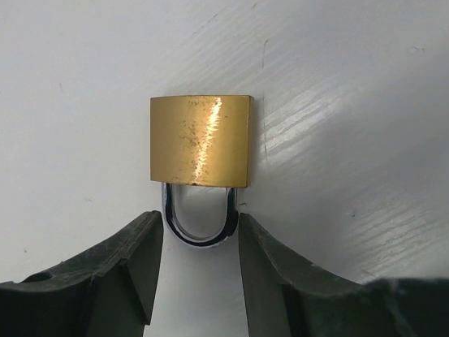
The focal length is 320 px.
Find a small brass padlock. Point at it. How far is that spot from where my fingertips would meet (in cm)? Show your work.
Where the fingertips would meet: pixel (199, 218), depth ≈ 15.0 cm
Small brass padlock: pixel (200, 131), depth ≈ 13.7 cm
Ahead = object depth − fingertip depth = 13.7 − 15.0 = -1.3 cm
Right of the fingertips ≈ 0.1 cm
Down from the fingertips ≈ -3.8 cm
Straight-line distance = √(ahead² + right² + down²) = √((-1.3)² + 0.1² + (-3.8)²) = 4.0 cm
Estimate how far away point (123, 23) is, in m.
0.166
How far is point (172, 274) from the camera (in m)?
0.174
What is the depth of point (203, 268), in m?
0.166
